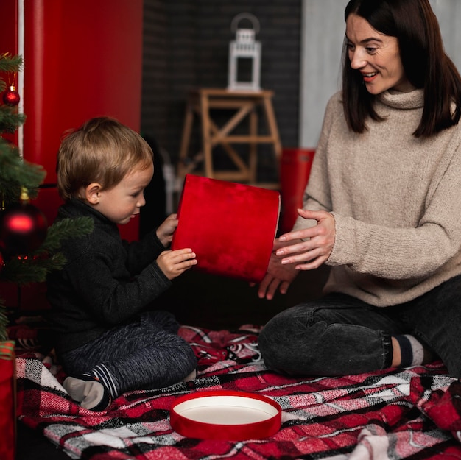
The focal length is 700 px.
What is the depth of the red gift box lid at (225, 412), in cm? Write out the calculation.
Endpoints: (169, 415), (281, 415)
Real size ≈ 20.2 cm
Size in pixels = 281 − 169 = 112 px
Distance from the camera = focal length × real size / size in pixels = 700 × 20.2 / 112 = 126.2 cm
